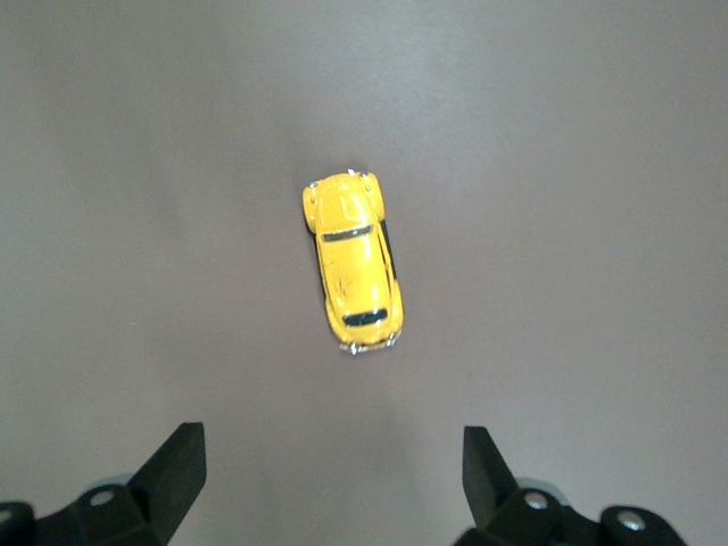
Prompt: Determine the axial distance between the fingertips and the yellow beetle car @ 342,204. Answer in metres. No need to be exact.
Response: Roughly 0.09 m ahead of the tips.

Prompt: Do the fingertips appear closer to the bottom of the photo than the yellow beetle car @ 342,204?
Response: Yes.

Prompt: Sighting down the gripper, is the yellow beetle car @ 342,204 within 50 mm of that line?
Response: No.

